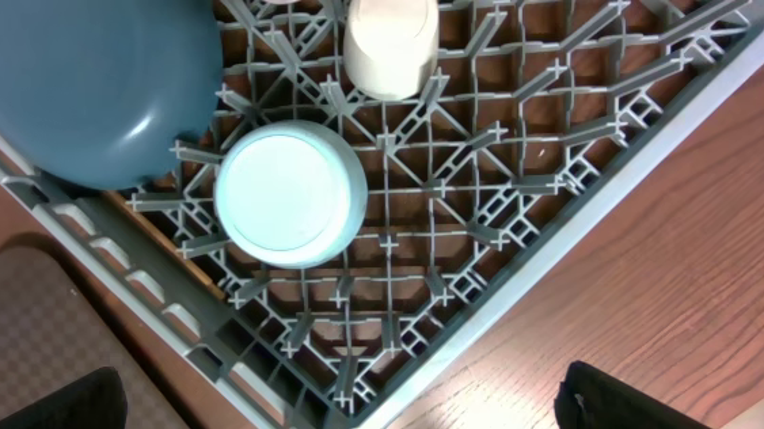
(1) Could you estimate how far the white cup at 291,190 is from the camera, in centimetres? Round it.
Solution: 31 cm or so.
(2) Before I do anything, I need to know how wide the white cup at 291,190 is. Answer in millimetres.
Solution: Roughly 109 mm.
